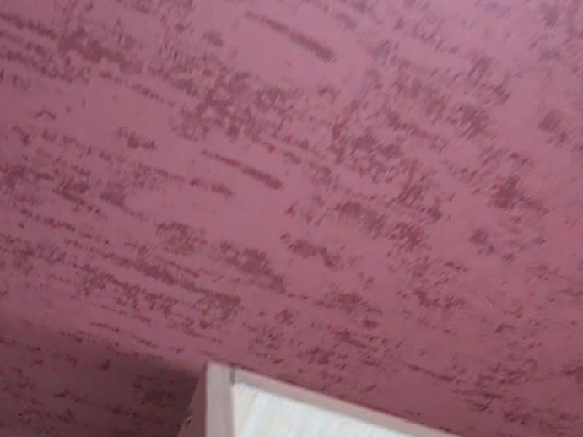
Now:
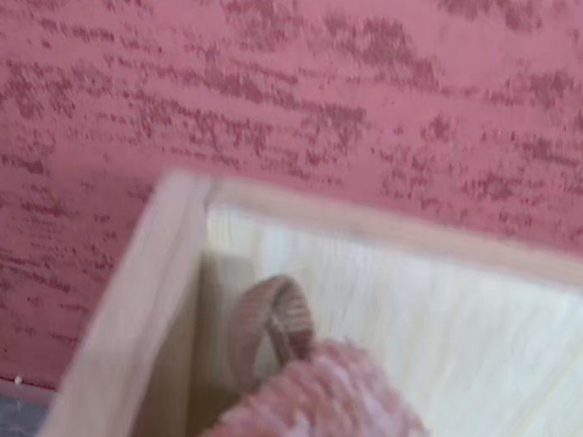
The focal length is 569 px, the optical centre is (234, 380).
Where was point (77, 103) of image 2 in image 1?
[35, 265]
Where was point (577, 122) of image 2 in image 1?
[365, 323]
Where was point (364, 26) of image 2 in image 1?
[244, 251]
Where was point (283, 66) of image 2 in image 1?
[190, 265]
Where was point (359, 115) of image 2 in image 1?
[237, 301]
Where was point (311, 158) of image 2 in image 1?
[202, 324]
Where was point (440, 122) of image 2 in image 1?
[287, 312]
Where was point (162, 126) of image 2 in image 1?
[98, 289]
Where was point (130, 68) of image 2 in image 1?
[81, 250]
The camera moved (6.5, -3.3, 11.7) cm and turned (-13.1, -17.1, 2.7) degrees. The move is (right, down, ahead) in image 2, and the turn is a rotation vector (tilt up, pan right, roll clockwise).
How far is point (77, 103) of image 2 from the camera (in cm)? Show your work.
Match in image 1: (35, 265)
Lens distortion: small, but non-square pixels can throw off triangulation
Depth ≈ 34.4 cm
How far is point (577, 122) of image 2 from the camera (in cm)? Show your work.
Match in image 1: (365, 323)
Lens distortion: small, but non-square pixels can throw off triangulation
Depth ≈ 30.7 cm
